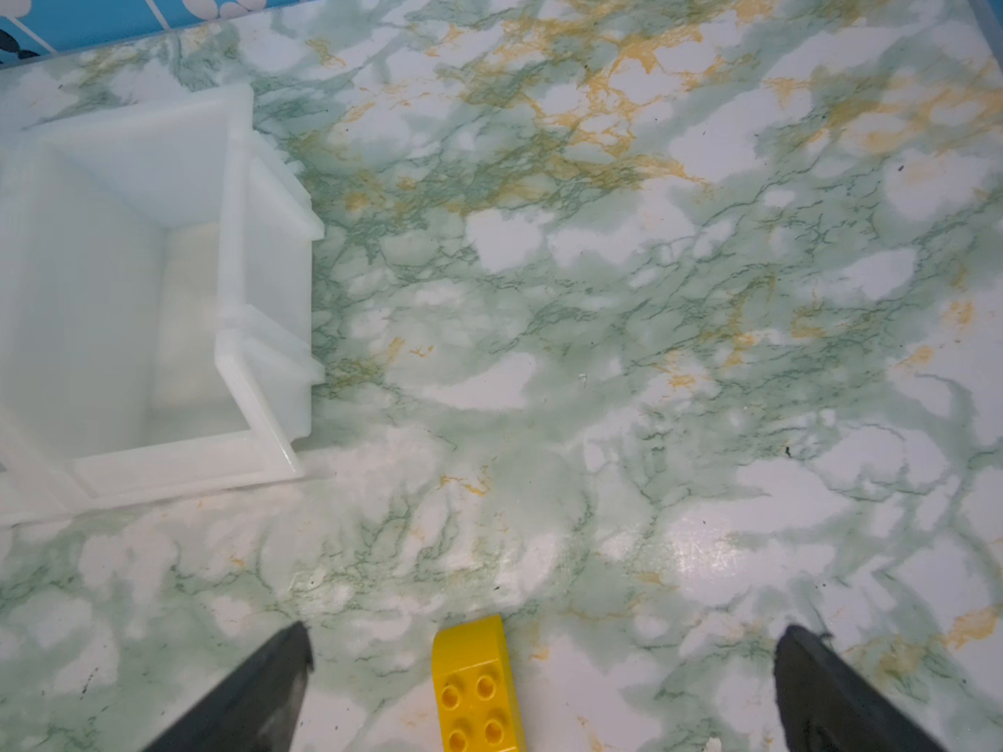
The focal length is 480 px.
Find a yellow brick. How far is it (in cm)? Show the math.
Location: (473, 682)
Endpoints: (439, 712), (516, 697)
Apparent size = √((516 - 439)² + (712 - 697)²) = 78 px
Real size ≈ 3.5 cm
Distance from the camera = focal length · real size / apparent size = 480 · 3.5 / 78 = 21.5 cm
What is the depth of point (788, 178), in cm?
28.2
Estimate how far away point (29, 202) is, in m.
0.235
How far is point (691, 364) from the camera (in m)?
0.258
